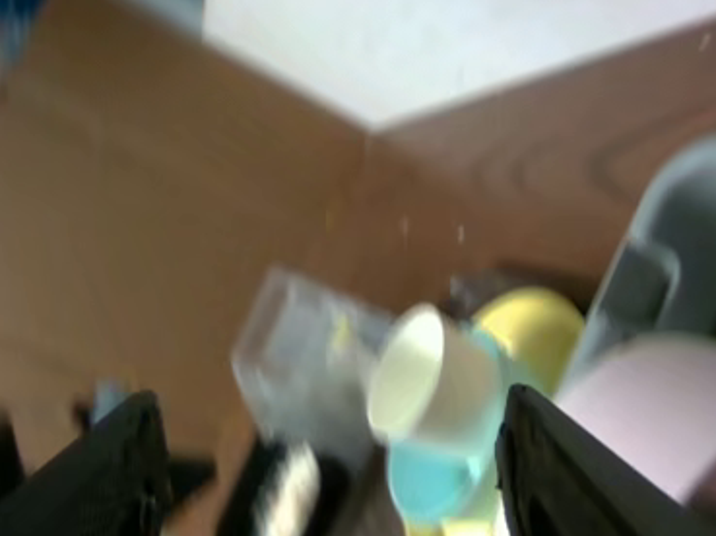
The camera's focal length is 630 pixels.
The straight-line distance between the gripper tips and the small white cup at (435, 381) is 242 millimeters.
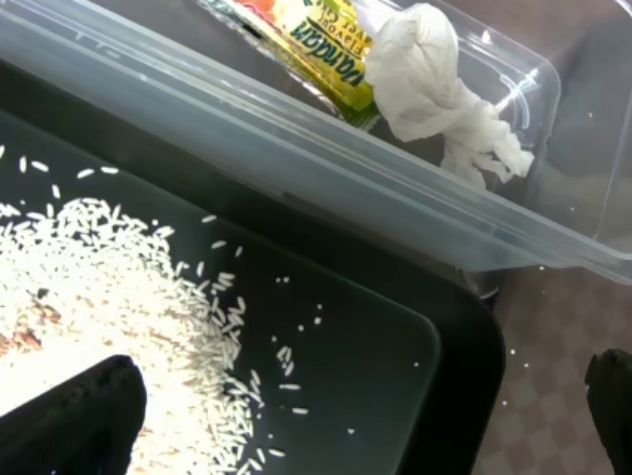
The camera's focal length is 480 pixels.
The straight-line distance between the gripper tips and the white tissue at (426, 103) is 127 millimeters.
